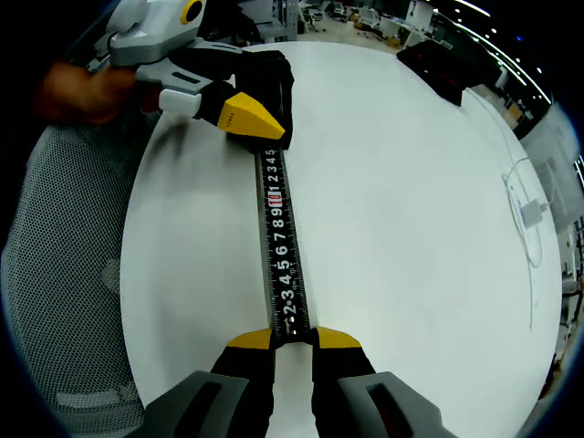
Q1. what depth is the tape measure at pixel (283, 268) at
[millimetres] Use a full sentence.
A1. The range from the camera to the tape measure at pixel (283, 268) is 119 millimetres.

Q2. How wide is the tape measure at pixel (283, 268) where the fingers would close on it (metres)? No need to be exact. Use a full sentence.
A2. The real-world width of the tape measure at pixel (283, 268) is close to 0.02 metres.

